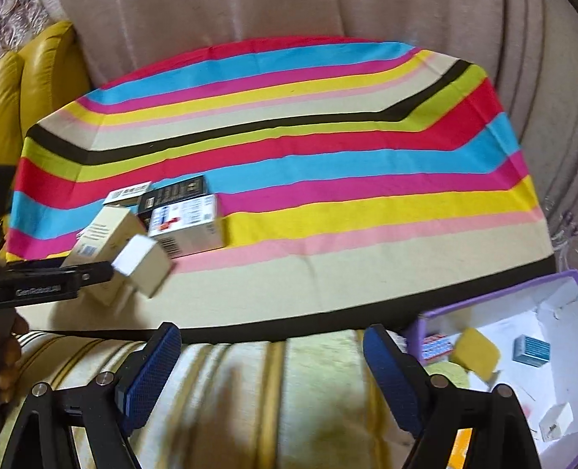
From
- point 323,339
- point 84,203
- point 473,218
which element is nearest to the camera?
point 323,339

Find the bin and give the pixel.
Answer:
[563,300]

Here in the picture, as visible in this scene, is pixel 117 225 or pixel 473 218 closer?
pixel 117 225

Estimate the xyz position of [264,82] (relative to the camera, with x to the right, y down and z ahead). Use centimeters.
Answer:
(-4.9, -34.7, 51.8)

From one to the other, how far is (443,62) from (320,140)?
335 millimetres

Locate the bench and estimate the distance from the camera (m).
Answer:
[360,266], 0.231 m

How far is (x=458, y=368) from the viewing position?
0.674 ft

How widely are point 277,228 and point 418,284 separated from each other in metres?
0.15

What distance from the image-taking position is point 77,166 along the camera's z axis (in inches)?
14.74

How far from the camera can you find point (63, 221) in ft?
1.05

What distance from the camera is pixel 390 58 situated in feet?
1.63

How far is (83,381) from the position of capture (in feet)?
0.41

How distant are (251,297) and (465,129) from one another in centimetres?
43.5

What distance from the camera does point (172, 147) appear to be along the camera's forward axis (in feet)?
1.38

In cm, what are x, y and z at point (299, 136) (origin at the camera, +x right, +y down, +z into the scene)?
(1.9, -15.8, 40.1)

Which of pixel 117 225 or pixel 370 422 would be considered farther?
pixel 117 225

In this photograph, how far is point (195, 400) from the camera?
0.12 metres

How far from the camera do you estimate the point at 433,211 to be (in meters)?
0.27

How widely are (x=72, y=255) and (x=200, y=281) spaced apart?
0.476 feet
